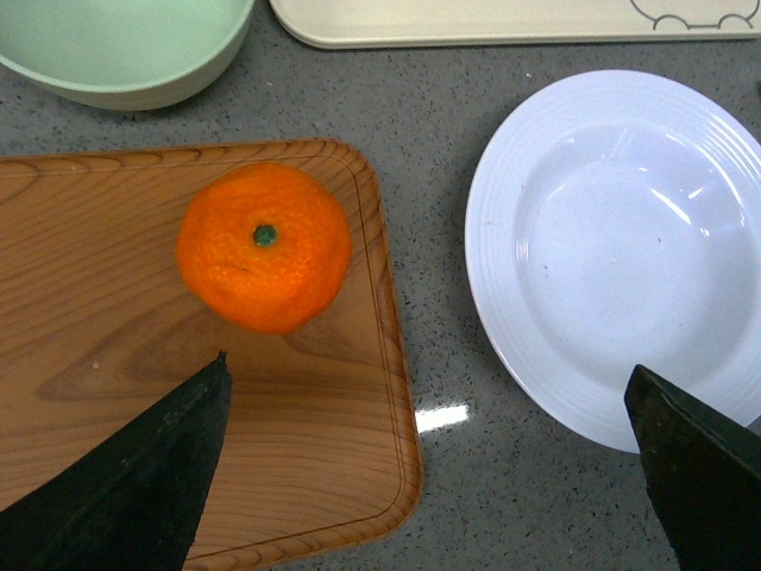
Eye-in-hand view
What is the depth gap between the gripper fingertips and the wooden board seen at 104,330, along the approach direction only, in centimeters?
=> 11.0
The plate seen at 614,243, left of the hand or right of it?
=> right
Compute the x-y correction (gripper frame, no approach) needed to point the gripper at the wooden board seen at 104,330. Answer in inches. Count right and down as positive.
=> (-5.7, 2.5)
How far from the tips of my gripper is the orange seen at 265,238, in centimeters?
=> 10.2
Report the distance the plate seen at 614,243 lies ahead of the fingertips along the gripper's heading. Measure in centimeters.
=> 18.7
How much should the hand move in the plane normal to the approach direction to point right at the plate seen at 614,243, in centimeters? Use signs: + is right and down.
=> (13.4, 5.2)
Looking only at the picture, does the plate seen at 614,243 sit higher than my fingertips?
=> yes
